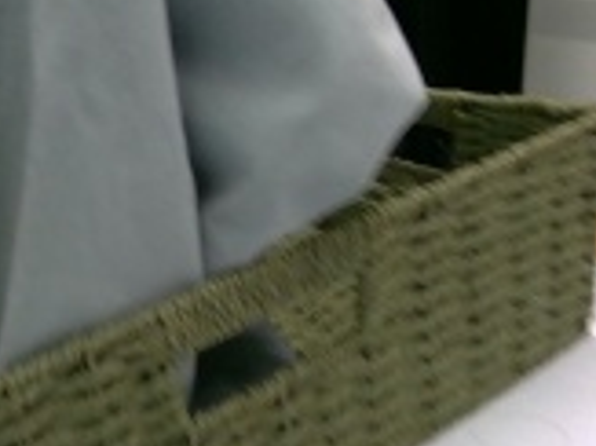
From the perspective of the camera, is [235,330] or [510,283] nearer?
[235,330]

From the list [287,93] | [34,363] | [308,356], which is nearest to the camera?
[34,363]

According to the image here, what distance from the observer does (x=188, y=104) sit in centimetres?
25.1

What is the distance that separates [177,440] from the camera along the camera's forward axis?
26.3 centimetres

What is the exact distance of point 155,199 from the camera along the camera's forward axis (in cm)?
24.2

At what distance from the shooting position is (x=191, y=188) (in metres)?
0.25

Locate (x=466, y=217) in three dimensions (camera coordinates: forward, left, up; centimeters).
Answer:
(32.4, -6.5, 0.2)

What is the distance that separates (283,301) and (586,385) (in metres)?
0.18

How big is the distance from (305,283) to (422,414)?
0.339 feet

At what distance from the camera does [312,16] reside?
0.783 ft

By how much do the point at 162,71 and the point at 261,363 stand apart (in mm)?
115

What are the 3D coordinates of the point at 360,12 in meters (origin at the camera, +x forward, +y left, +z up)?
(0.245, -0.018, 0.063)

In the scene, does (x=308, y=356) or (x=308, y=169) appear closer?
(x=308, y=169)

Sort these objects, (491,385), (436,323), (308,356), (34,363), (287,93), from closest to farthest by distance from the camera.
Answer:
(34,363) < (287,93) < (308,356) < (436,323) < (491,385)

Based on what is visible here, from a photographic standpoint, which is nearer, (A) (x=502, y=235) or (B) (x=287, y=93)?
(B) (x=287, y=93)

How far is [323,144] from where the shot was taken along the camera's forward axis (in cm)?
24.7

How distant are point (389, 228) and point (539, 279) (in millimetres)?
105

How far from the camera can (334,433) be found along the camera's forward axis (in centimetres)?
31.3

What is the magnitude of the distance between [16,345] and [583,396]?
0.26 meters

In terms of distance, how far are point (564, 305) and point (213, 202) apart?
0.21 metres

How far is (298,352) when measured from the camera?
0.975 ft

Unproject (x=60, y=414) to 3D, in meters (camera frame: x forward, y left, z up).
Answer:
(0.230, 0.072, -0.058)

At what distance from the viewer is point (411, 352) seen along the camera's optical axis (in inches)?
12.92
